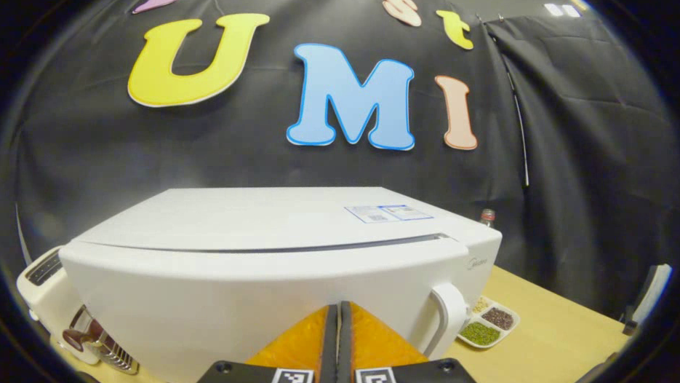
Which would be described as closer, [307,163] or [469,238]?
[469,238]

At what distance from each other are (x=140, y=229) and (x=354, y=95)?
565 millimetres

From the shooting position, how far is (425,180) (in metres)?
0.666

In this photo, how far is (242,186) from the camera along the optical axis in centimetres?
48.3

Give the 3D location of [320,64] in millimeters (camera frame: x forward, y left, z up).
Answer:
(515, 49, 371)

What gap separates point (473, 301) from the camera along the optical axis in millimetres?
220

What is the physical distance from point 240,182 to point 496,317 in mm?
660

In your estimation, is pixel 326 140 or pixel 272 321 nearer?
pixel 272 321

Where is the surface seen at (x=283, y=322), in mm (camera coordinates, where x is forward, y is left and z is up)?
(130, 38, -100)

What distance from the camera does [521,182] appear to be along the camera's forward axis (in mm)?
841

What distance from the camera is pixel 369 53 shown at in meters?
0.567

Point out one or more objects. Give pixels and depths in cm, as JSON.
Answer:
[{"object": "microwave oven", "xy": [277, 261], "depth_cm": 13.5}]

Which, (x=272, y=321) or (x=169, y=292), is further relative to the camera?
(x=272, y=321)

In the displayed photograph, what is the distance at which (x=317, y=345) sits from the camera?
0.285ft

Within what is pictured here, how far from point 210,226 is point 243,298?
0.099 meters

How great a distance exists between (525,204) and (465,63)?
74.9 cm

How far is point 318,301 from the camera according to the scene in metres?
0.134

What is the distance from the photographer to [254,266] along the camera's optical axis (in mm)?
126
